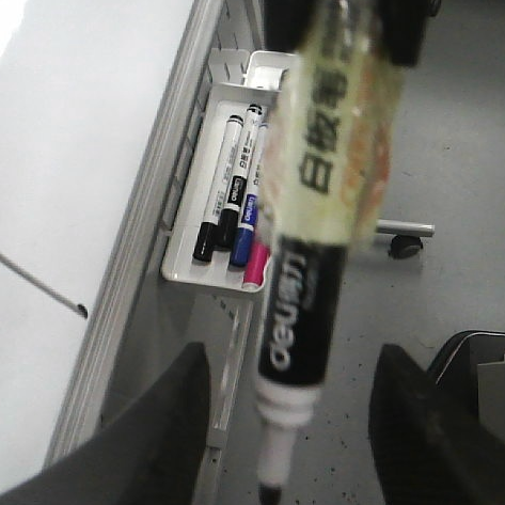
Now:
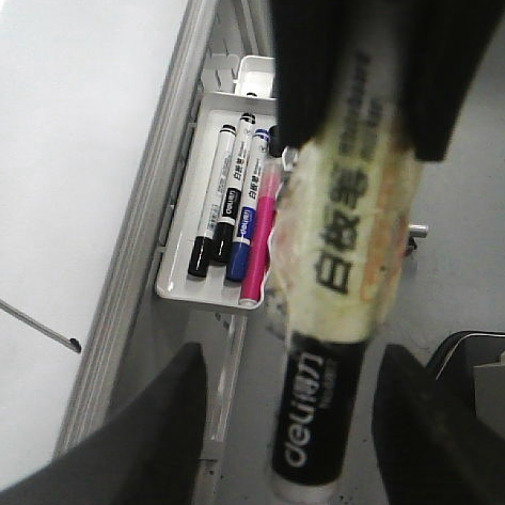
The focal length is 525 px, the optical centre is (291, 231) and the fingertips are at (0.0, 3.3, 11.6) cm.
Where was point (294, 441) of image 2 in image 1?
[278, 341]
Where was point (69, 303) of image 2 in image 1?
[77, 270]
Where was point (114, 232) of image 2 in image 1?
[121, 206]
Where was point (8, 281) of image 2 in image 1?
[20, 246]
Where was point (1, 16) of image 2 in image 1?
[23, 16]
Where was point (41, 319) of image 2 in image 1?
[51, 284]
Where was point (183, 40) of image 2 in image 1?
[191, 27]
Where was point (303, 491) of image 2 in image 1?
[287, 392]
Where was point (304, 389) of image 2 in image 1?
[288, 289]
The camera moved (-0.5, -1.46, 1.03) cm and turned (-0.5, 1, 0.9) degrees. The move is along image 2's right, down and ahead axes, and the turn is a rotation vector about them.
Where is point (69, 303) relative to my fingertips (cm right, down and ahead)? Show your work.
Match in image 1: (77, 270)
Lens distortion: small
Without the rotation = (77, 270) rotated by (0.5, -1, -0.9) degrees = (67, 269)
Parallax in y = 269 - 303 = -34 px
Pixels from centre = 269 - 231 = 38 px
Depth = (focal length * move down - pixels from centre * move ahead) / parallax = (525 * (-1.46) - 38 * 1.03) / (-34) = (-766.5 - 39.14) / (-34) = -805.64 / (-34) = 23.7 cm
Right of the camera = (x - centre x) * depth / focal length = (69 - 291) * 23.7 / 525 = -10.0 cm
Down from the camera = (y - centre y) * depth / focal length = (303 - 231) * 23.7 / 525 = 3.3 cm
Offset = (right, down, depth) - fingertips = (-10.0, 3.3, 23.7) - (0.0, 3.3, 11.6) = (-10.0, 0.0, 12.1) cm
Between the fingers? no
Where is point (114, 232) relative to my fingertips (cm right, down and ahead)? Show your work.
Match in image 1: (121, 206)
Lens distortion: small
Without the rotation = (121, 206) rotated by (0.5, -1, -0.9) degrees = (110, 204)
Parallax in y = 204 - 232 = -28 px
Pixels from centre = 204 - 231 = -27 px
Depth = (focal length * move down - pixels from centre * move ahead) / parallax = (525 * (-1.46) - (-27) * 1.03) / (-28) = (-766.5 - (-27.81)) / (-28) = -738.69 / (-28) = 26.4 cm
Right of the camera = (x - centre x) * depth / focal length = (114 - 291) * 26.4 / 525 = -8.9 cm
Down from the camera = (y - centre y) * depth / focal length = (232 - 231) * 26.4 / 525 = 0.1 cm
Offset = (right, down, depth) - fingertips = (-8.9, 0.1, 26.4) - (0.0, 3.3, 11.6) = (-8.9, -3.2, 14.8) cm
Between the fingers? no
